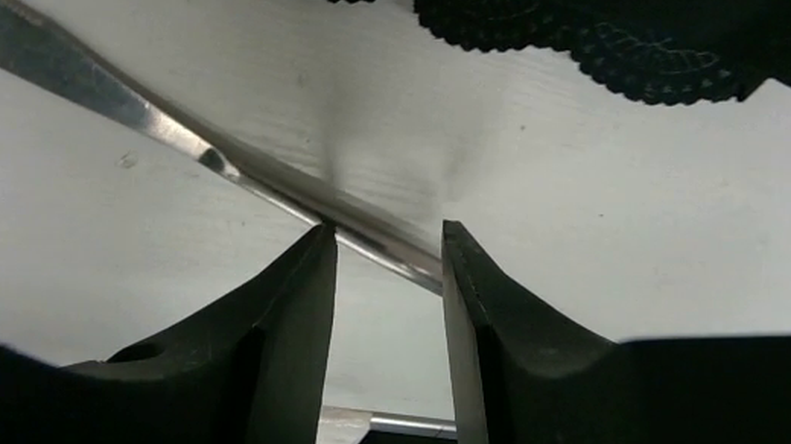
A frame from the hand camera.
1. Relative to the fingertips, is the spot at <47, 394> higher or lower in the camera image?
lower
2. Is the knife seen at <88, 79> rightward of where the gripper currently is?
no
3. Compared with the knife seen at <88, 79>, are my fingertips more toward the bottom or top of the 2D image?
bottom
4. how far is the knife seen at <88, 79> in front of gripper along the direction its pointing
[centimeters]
1.2
